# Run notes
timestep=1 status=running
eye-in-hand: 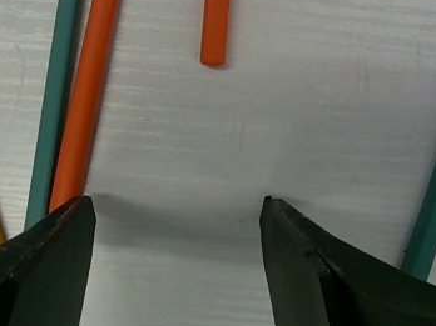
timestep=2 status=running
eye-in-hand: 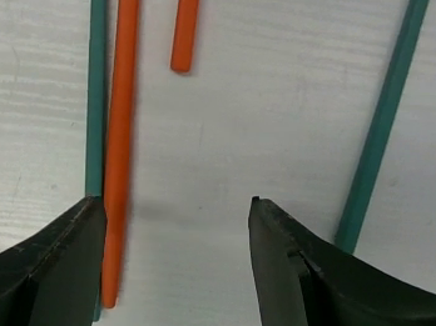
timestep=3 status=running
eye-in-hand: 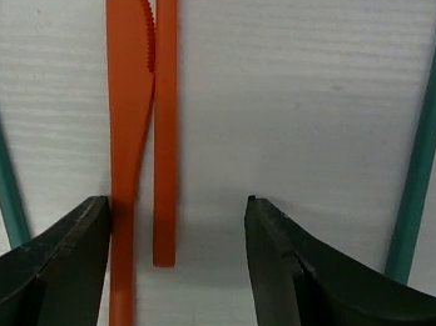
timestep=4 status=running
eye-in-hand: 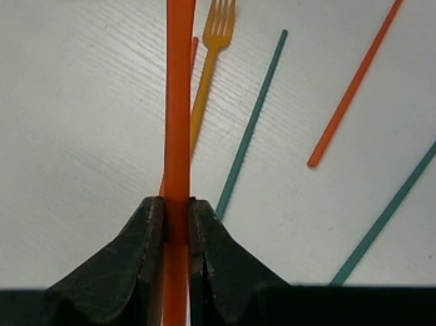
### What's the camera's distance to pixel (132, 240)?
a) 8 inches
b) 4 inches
b) 4 inches

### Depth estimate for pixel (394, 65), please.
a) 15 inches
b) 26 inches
a) 15 inches

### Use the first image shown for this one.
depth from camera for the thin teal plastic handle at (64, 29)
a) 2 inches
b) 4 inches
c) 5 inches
c) 5 inches

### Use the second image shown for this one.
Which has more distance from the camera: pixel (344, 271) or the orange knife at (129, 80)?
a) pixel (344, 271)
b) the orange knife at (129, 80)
b) the orange knife at (129, 80)

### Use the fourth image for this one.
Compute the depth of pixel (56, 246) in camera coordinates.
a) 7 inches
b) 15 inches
b) 15 inches

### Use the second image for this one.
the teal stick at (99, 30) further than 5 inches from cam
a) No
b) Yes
b) Yes

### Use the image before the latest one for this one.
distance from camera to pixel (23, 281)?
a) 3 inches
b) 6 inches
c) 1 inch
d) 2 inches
a) 3 inches

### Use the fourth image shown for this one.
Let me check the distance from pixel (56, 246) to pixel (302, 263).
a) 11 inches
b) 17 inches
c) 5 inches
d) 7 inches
d) 7 inches

